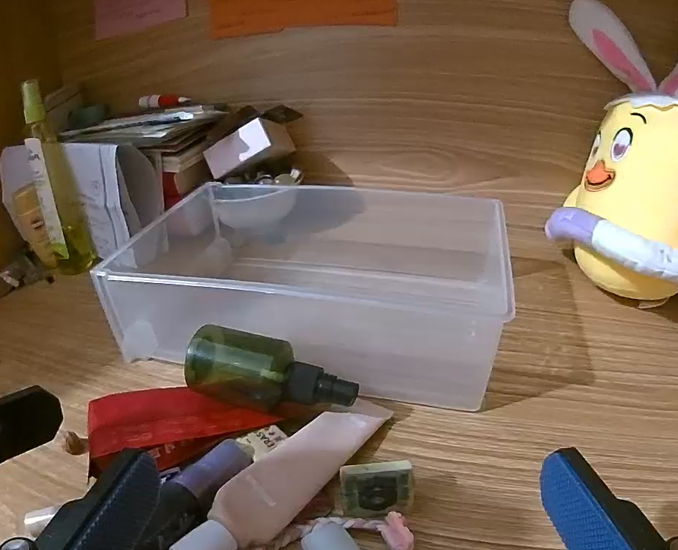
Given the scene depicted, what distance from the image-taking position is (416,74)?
0.421 meters

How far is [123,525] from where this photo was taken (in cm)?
7.9

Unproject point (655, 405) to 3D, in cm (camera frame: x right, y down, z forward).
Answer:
(20.8, 8.0, 23.4)

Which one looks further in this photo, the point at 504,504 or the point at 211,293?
the point at 211,293

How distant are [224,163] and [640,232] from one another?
1.247ft

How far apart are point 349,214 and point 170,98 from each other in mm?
290

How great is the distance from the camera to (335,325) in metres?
0.241

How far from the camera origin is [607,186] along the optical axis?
0.302 m

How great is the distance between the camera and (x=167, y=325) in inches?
10.96

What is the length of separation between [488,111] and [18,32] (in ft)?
1.973

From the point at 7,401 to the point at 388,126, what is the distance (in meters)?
0.428

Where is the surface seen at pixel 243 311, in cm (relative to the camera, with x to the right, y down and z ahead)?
(-5.4, 2.0, 25.4)

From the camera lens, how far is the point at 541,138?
41.3 cm

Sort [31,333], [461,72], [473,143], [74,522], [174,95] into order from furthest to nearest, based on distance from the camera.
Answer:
1. [174,95]
2. [473,143]
3. [461,72]
4. [31,333]
5. [74,522]

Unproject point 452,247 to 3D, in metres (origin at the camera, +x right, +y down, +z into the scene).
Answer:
(0.093, -0.024, 0.365)

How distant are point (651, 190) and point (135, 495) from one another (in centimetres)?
34.6

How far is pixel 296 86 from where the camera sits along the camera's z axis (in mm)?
461

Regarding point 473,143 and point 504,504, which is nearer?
point 504,504

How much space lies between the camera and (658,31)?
0.310 metres

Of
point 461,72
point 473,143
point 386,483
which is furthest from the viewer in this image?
point 473,143

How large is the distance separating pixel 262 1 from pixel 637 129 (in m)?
0.383

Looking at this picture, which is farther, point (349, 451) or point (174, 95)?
point (174, 95)

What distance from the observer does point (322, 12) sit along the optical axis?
16.23 inches
